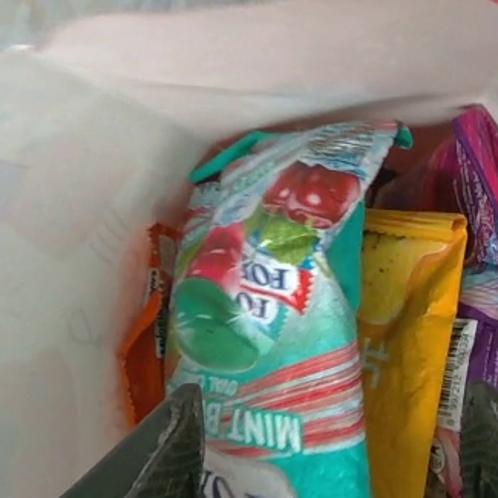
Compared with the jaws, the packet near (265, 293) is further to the left in the image.
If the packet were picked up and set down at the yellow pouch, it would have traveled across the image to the right.
